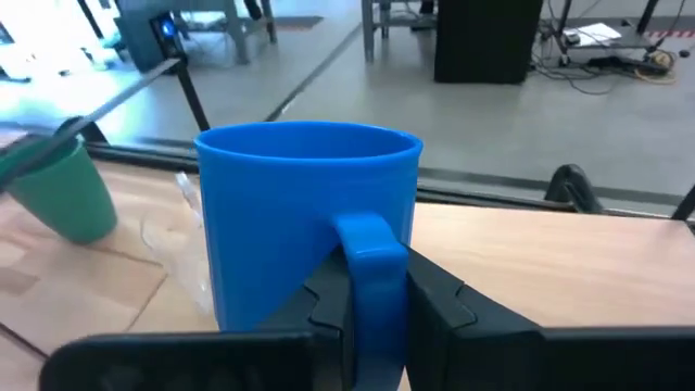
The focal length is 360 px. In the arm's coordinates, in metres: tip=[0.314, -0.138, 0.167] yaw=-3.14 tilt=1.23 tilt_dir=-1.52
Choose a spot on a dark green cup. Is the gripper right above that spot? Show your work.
Dark green cup: at (65, 190)
Where the gripper would land: (380, 254)
Offset right in the picture ~ -0.302 m
Offset up in the picture ~ 0.192 m
Picture right, in the arm's axes = (cos(yaw), sin(yaw)) = (cos(-3.14), sin(-3.14)) = (-1.000, -0.002)
Picture up, in the arm's axes = (-sin(yaw), cos(yaw)) = (0.002, -1.000)
Move = offset right * picture right + offset up * picture up = -0.302 * (-1.000, -0.002) + 0.192 * (0.002, -1.000) = (0.302, -0.191) m
New position = tip + move = (0.314, -0.138) + (0.302, -0.191) = (0.616, -0.329) m
Distance to move = sqrt(0.302**2 + (-0.191)**2) = 0.357 m
Lined up (within 0.02 m)? 0.357 >= 0.02, so no
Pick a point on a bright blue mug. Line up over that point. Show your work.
Bright blue mug: at (310, 217)
Where the gripper would land: (380, 254)
Offset right in the picture ~ -0.019 m
Offset up in the picture ~ 0.002 m
Picture right, in the arm's axes = (cos(yaw), sin(yaw)) = (cos(-3.14), sin(-3.14)) = (-1.000, -0.002)
Picture up, in the arm's axes = (-sin(yaw), cos(yaw)) = (0.002, -1.000)
Move = offset right * picture right + offset up * picture up = -0.019 * (-1.000, -0.002) + 0.002 * (0.002, -1.000) = (0.019, -0.002) m
New position = tip + move = (0.314, -0.138) + (0.019, -0.002) = (0.333, -0.140) m
Distance to move = sqrt(0.019**2 + (-0.002)**2) = 0.019 m
Lined up before moving (within 0.02 m)? 0.019 < 0.02, so yes
